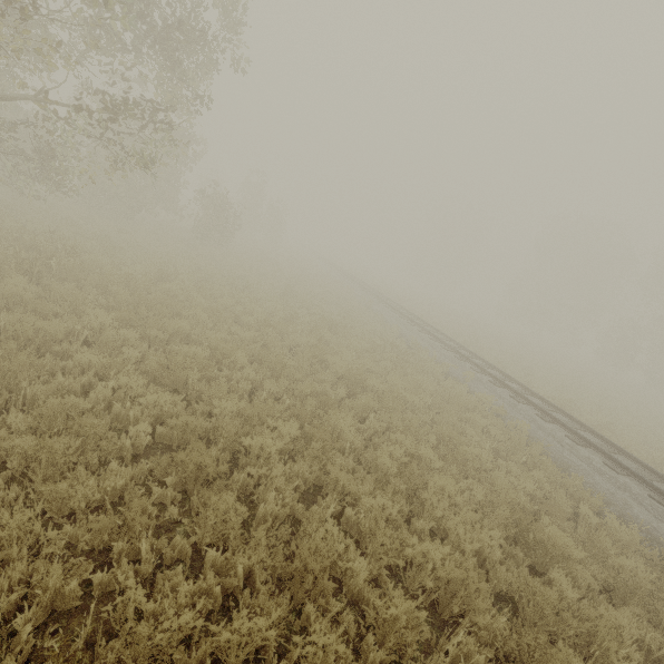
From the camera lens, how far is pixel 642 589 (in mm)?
5491

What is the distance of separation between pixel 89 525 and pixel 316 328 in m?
9.23

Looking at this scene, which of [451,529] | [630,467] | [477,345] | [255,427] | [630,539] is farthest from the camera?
[477,345]

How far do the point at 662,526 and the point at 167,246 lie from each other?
20266mm

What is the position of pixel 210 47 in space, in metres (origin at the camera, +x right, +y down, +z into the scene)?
(-4.06, -9.46, 11.61)

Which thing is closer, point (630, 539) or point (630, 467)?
point (630, 539)

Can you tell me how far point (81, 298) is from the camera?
8.47 m

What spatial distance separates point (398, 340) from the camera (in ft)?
55.4

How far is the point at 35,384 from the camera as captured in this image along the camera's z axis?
519 cm

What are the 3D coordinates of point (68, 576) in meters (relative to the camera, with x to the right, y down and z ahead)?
(-2.25, 2.09, 3.06)

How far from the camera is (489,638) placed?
14.1 feet

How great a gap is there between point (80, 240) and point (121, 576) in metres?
12.7

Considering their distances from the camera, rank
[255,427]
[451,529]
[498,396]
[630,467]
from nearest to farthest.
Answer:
[451,529] < [255,427] < [630,467] < [498,396]

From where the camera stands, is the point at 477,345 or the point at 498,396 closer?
the point at 498,396

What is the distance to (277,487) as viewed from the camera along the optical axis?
191 inches

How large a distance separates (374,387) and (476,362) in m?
7.94

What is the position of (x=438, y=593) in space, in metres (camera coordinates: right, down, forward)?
(1.37, 3.36, 4.68)

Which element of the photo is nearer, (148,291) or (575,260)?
(148,291)

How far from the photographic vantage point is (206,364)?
7.38 metres

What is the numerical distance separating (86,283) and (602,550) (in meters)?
13.2

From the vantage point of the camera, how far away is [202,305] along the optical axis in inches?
433

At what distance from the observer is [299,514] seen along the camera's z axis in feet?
15.8
